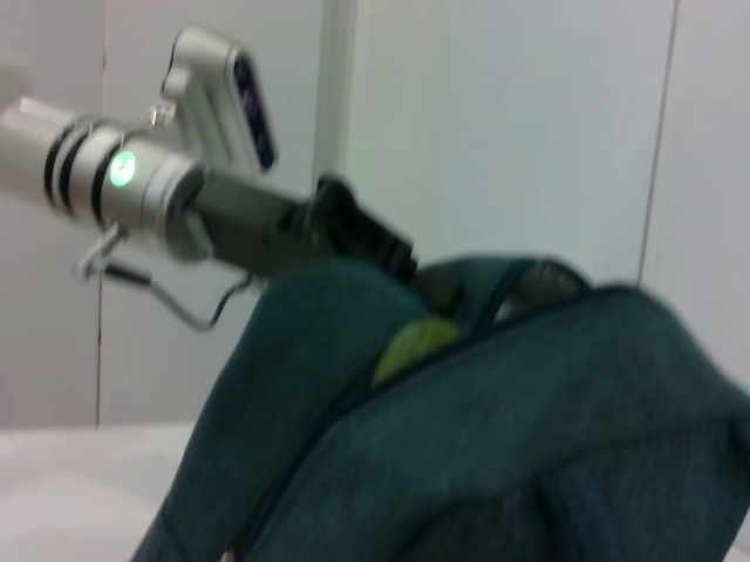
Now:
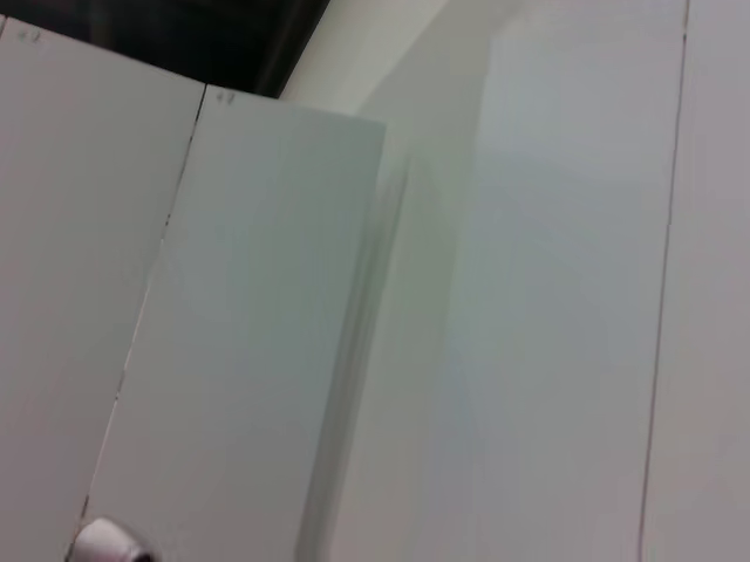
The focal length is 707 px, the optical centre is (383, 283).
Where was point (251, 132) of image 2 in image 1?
out of view
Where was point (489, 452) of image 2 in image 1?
[508, 18]
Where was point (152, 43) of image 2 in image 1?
out of view
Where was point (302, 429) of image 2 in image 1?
[299, 69]
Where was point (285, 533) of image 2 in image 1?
[298, 171]
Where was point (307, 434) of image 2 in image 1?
[305, 75]
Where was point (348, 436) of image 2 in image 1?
[347, 69]
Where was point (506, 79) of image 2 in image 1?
out of view
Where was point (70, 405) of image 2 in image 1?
[59, 67]
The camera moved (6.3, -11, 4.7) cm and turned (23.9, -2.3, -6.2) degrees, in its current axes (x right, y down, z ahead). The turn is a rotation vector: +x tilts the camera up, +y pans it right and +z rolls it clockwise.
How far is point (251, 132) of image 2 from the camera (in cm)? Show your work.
Same point in image 1: out of view, so can't triangulate
Depth by eye ≈ 144.1 cm
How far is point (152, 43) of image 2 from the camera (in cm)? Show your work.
Same point in image 1: out of view, so can't triangulate
Depth by eye ≈ 439.2 cm
